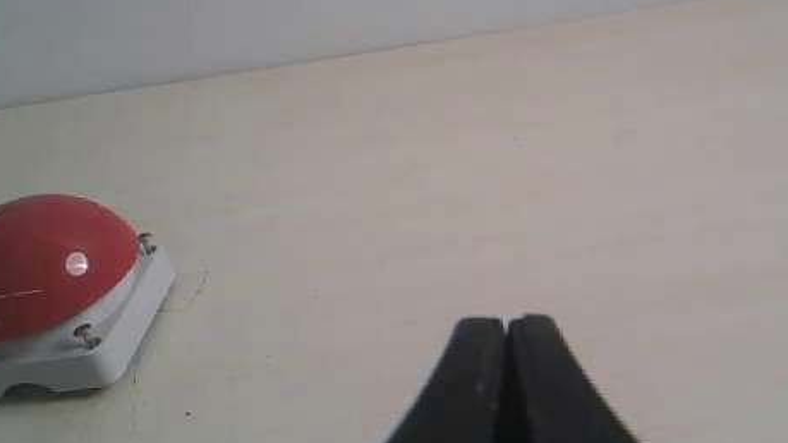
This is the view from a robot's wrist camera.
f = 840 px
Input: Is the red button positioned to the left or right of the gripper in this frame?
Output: left
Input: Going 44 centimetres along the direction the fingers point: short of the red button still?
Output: no
